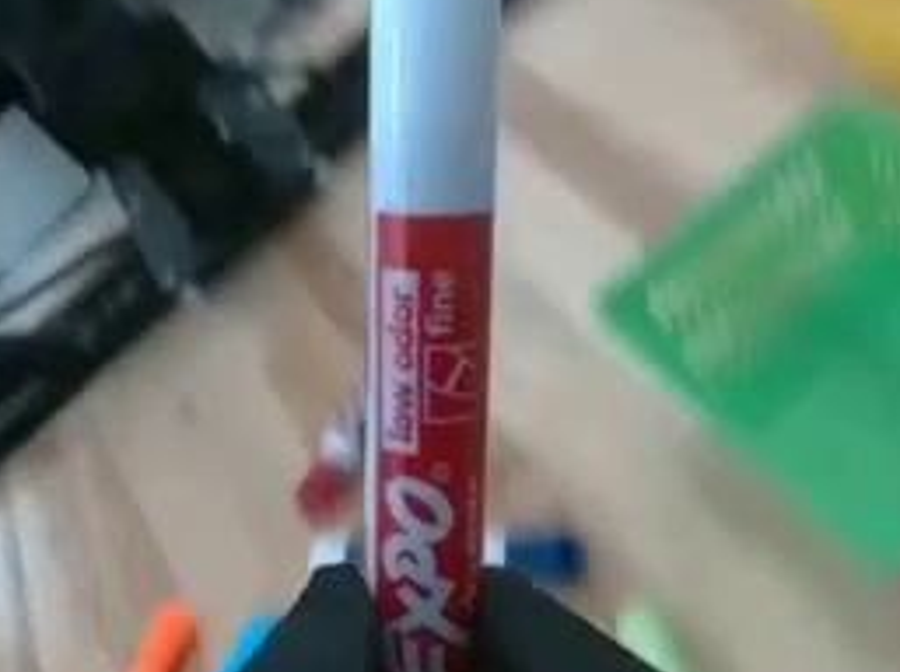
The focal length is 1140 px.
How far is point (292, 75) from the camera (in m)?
0.71
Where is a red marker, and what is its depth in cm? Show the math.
Location: (421, 302)
Edges: (361, 406), (487, 409)
Apparent size = √((487 - 361)² + (409 - 406)²) = 126 px
Physical size ≈ 1.0 cm
Distance from the camera = focal length · physical size / apparent size = 1140 · 1.0 / 126 = 9.0 cm
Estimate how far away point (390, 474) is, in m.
0.09
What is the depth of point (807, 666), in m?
0.34
